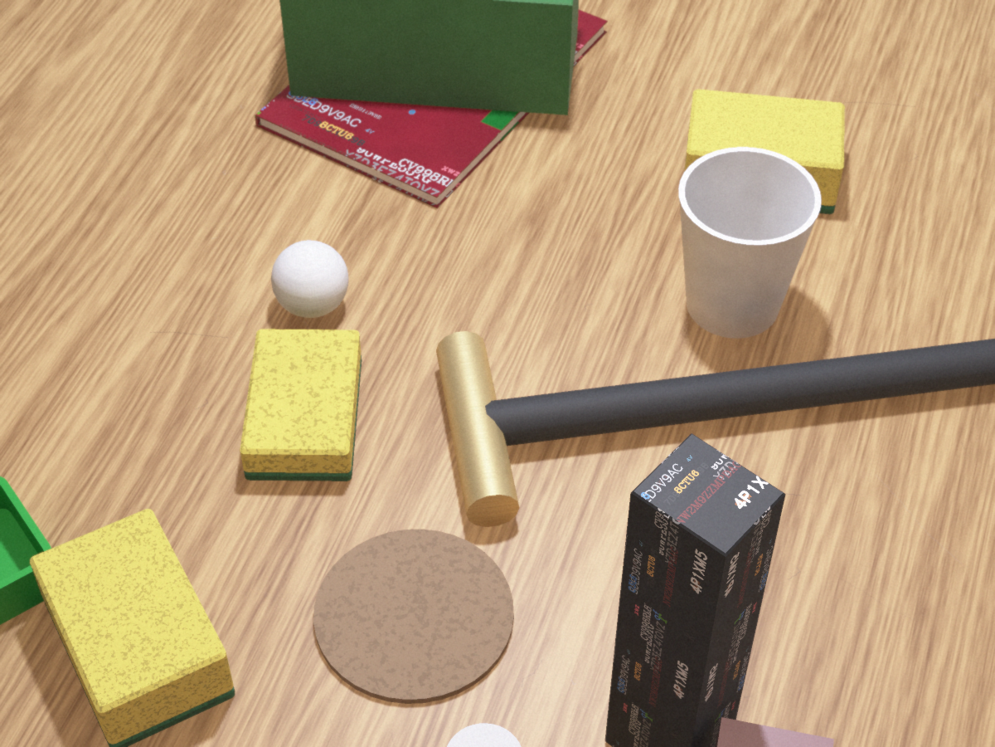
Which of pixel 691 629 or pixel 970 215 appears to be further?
pixel 970 215

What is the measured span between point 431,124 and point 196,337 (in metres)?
0.21

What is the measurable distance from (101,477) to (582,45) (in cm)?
43.0

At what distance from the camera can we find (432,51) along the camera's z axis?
1014 millimetres

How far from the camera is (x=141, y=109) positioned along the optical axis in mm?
1058

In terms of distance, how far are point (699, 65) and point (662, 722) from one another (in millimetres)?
511

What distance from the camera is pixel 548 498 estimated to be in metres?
0.86

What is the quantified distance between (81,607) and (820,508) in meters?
0.37

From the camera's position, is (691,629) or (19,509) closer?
(691,629)

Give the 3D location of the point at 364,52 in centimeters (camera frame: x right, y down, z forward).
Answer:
(-8.1, -19.4, 101.9)

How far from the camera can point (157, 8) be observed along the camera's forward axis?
44.32 inches

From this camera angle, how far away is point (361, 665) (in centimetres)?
79.2

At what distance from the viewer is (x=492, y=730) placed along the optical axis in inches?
25.31

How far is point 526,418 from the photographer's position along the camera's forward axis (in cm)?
86.5

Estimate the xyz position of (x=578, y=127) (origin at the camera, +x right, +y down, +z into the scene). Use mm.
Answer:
(50, -153, 1048)

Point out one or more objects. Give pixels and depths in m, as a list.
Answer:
- hammer (666, 403): 0.873 m
- cup (749, 209): 0.934 m

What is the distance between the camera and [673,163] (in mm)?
1027

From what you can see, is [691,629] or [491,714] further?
[491,714]
